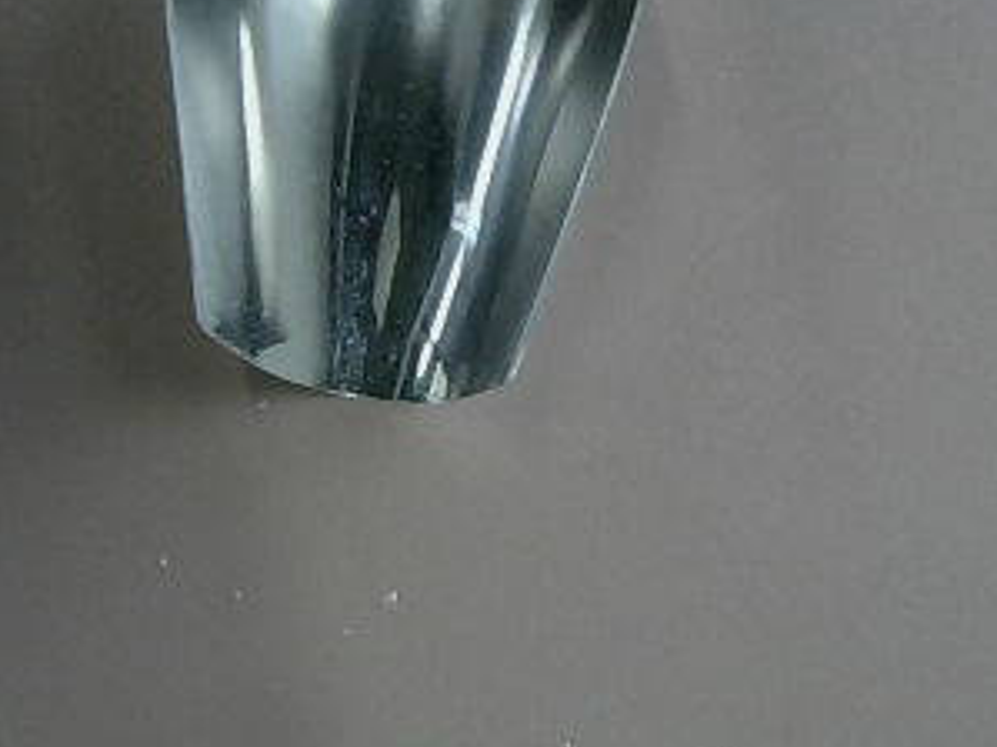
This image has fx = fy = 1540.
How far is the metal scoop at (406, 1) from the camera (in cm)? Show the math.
True size ≈ 9.5 cm
Endpoints: (168, 1), (638, 1)
Apparent size = 638 - 168 = 470 px
Depth = focal length * true size / apparent size = 1540 * 9.5 / 470 = 31.1 cm
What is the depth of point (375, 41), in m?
0.323
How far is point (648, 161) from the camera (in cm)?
35.1
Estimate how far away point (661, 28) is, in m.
0.348
